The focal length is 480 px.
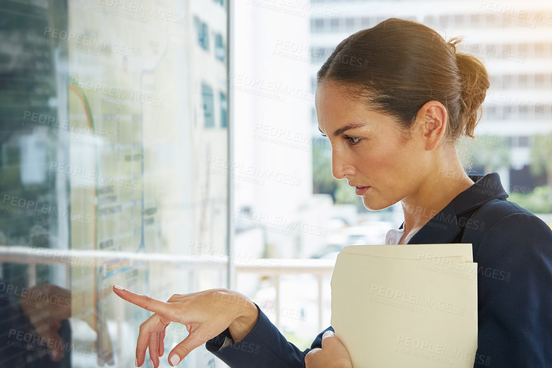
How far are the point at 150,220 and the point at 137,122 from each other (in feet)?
0.82

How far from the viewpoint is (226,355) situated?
82 centimetres

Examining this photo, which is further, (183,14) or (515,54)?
(515,54)

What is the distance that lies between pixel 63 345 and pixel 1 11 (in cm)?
60

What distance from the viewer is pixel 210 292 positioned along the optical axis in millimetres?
772

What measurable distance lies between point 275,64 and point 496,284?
11935 millimetres

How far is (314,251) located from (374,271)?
450 inches

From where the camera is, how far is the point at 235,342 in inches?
32.9

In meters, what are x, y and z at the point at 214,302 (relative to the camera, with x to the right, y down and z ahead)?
(-0.10, 0.19, 0.76)

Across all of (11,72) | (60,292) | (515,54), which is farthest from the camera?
(515,54)

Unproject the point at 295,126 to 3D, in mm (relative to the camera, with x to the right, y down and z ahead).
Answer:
(475, -1380, 11641)

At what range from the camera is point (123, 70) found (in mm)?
1053

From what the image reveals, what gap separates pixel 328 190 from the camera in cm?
1470

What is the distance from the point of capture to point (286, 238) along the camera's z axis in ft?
38.7

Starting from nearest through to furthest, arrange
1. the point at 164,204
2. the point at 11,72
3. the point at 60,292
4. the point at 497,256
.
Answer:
the point at 497,256 → the point at 11,72 → the point at 60,292 → the point at 164,204

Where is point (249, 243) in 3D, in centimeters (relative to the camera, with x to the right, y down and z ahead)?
(-50, 110, 886)

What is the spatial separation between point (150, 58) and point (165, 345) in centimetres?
79

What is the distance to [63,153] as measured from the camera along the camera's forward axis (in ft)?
2.86

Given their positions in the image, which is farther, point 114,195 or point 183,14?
point 183,14

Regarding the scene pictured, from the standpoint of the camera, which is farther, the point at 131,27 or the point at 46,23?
the point at 131,27

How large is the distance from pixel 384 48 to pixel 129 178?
656 mm

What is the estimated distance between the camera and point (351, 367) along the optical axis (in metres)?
0.72

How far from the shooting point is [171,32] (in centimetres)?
127
